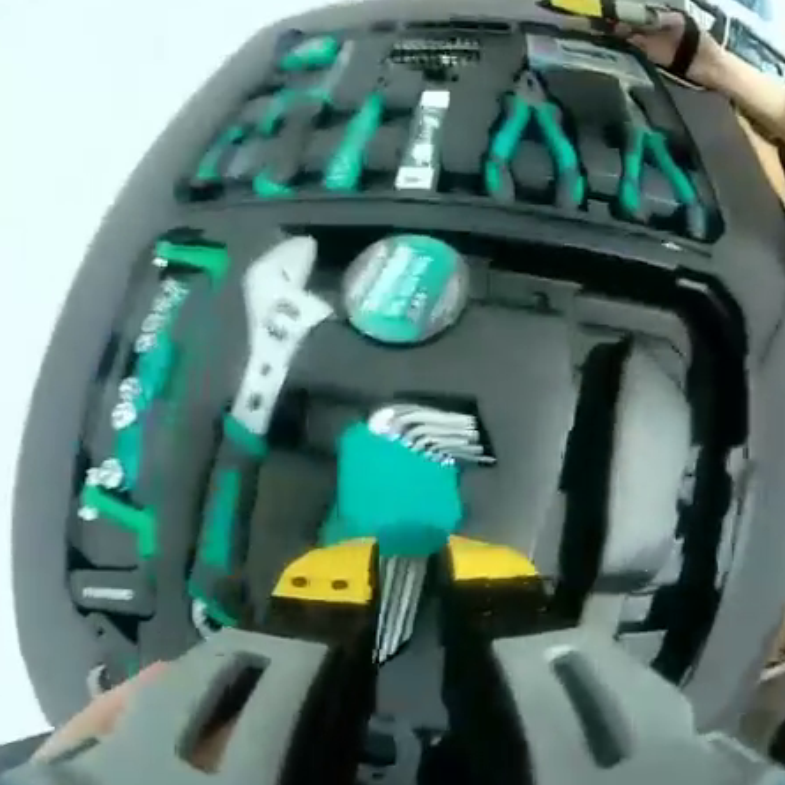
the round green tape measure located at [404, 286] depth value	15.9 cm
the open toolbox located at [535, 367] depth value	14.1 cm
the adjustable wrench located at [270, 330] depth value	16.6 cm
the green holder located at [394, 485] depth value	13.9 cm
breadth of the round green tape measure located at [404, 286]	5.5 cm
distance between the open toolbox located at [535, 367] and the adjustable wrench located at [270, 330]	11.8 cm
